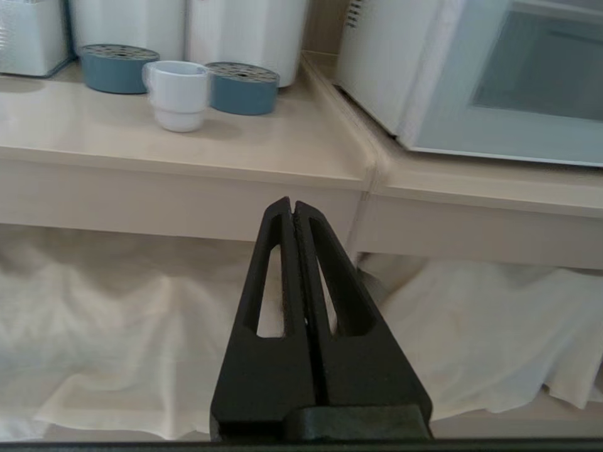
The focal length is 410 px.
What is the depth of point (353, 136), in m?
0.524
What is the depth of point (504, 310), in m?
0.769
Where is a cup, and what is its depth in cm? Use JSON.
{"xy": [177, 79], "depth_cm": 48.6}
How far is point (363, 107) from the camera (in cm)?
70.8
